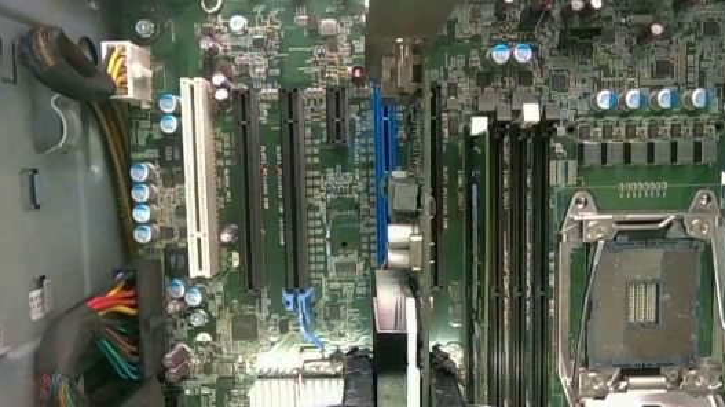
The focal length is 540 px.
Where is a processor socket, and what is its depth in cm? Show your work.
Position in the image: (644, 303)
Endpoints: (641, 212), (646, 406)
Apparent size = √((646 − 641)² + (406 − 212)²) = 194 px
Real size ≈ 8.7 cm
Distance from the camera = focal length × real size ÷ apparent size = 540 × 8.7 ÷ 194 = 24.2 cm
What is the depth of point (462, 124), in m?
0.241
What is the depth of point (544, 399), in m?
0.248
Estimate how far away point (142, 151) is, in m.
0.243
